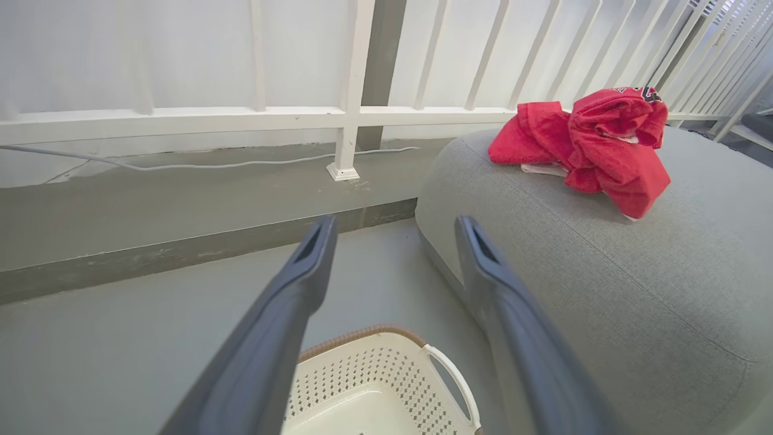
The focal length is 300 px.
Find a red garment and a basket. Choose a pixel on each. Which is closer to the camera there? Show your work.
Red garment: at (613, 167), depth ≈ 35.4 cm
Basket: at (369, 385), depth ≈ 47.4 cm
Depths: 35.4 < 47.4
Closer: red garment
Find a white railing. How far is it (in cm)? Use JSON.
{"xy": [709, 79], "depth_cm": 166.1}
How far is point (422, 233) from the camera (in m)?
0.657
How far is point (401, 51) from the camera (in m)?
0.903
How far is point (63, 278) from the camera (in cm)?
48.0
